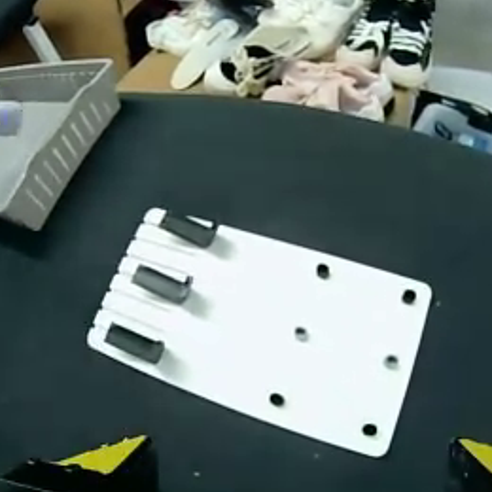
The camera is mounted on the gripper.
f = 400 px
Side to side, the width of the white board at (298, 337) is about 15.9 cm.
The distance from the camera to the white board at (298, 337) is 34.2 cm.
